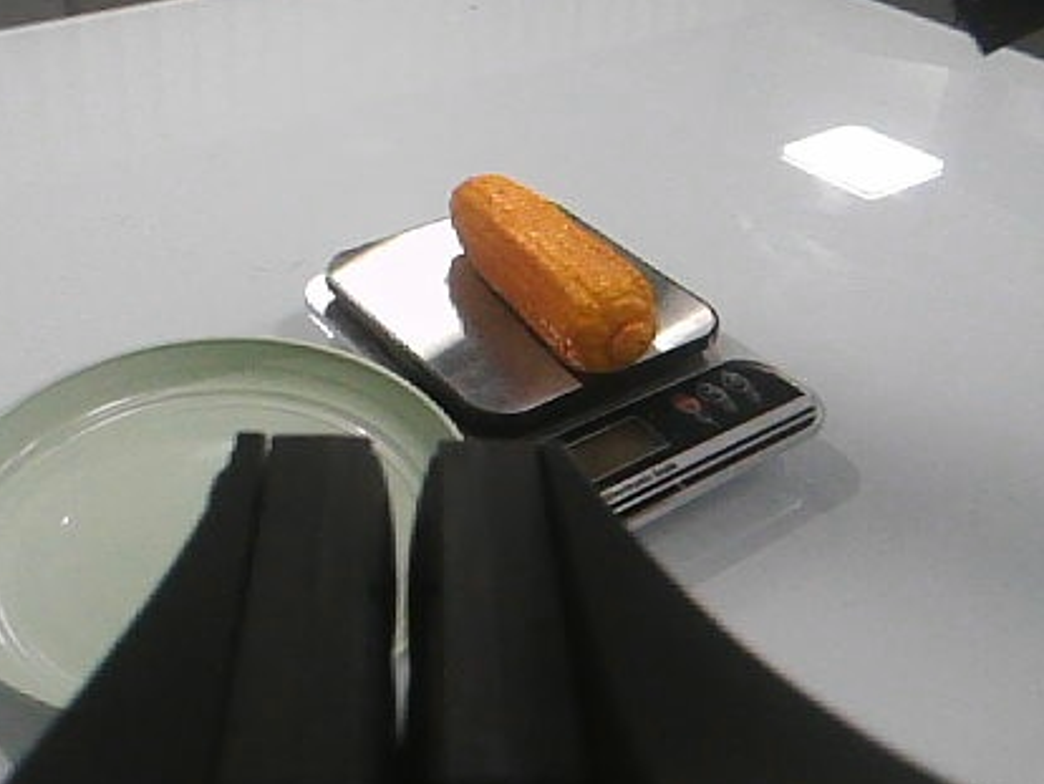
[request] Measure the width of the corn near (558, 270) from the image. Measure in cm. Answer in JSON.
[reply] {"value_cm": 4.6}
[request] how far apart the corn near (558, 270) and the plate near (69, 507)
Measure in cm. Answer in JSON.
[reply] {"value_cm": 21.2}
